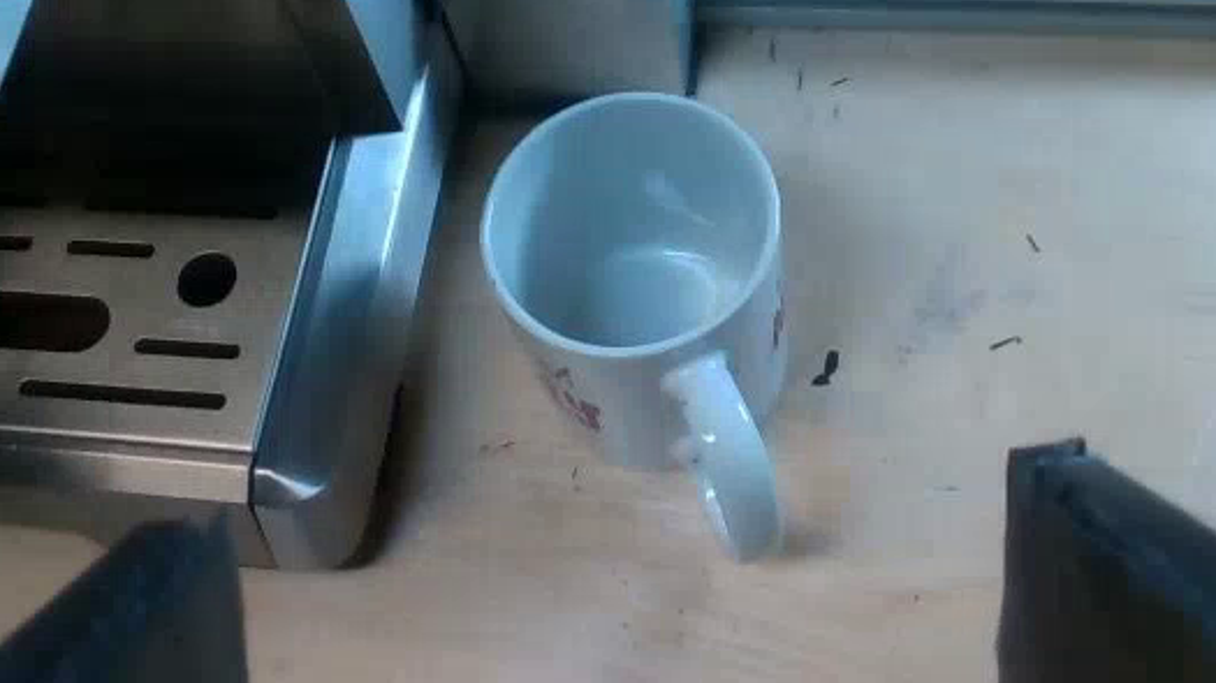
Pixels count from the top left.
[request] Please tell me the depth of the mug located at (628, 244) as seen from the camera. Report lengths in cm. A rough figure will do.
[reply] 46 cm
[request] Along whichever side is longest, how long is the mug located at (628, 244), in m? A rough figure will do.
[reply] 0.11 m
